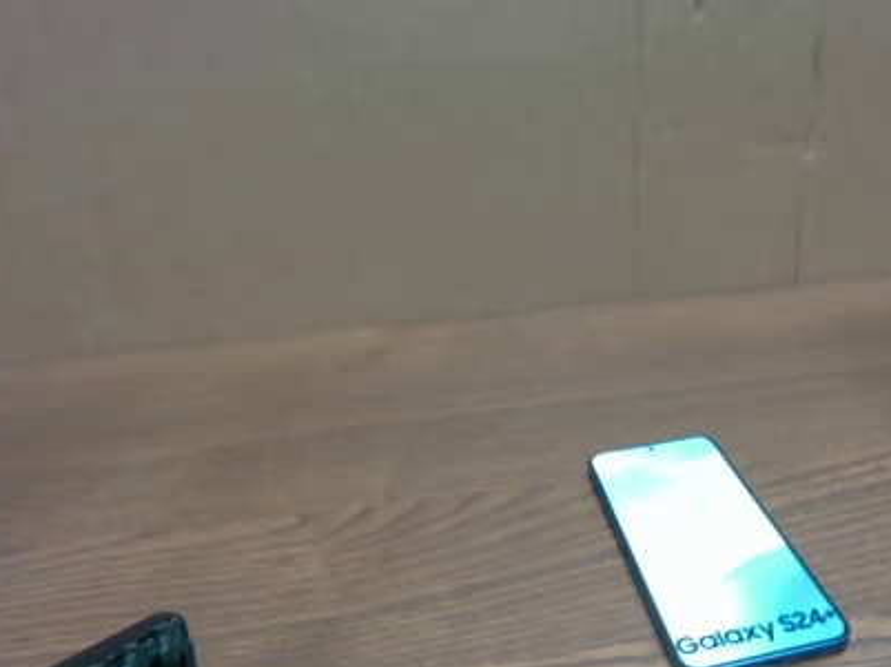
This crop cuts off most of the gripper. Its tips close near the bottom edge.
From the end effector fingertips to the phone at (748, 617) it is 9.1 in.
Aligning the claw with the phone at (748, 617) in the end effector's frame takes 3.4 in to the right and 5.6 in down.
